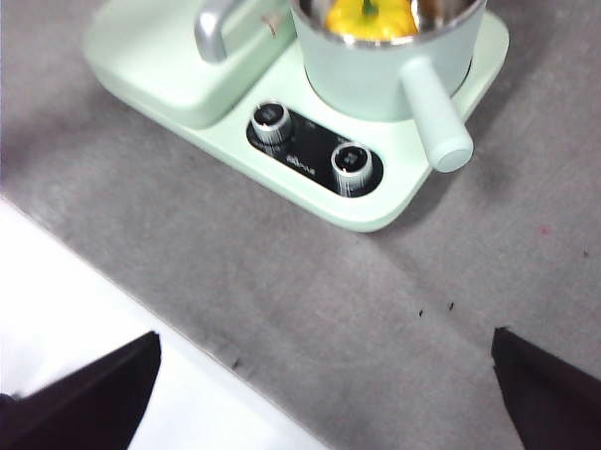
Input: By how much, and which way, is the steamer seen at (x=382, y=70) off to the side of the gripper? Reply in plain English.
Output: The sideways correction needed to align the end effector with the steamer seen at (x=382, y=70) is 4.2 cm right.
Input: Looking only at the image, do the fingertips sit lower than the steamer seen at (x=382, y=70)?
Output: Yes.
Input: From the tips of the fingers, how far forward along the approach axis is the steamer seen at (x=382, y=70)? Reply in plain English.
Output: Counting only the direction the gripper points, the steamer seen at (x=382, y=70) is ahead of the jaw tips by 25.4 cm.
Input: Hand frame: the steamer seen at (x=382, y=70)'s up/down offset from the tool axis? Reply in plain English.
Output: The up/down move of the end effector in its own frame that lines it up with the steamer seen at (x=382, y=70) is 6.7 cm up.
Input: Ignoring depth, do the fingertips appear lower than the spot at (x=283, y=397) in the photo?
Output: No.
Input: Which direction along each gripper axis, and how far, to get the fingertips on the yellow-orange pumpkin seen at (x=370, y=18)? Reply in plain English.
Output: The TCP reaches the yellow-orange pumpkin seen at (x=370, y=18) after a tool-frame translation of 3.6 cm right, 10.6 cm up and 30.9 cm forward.
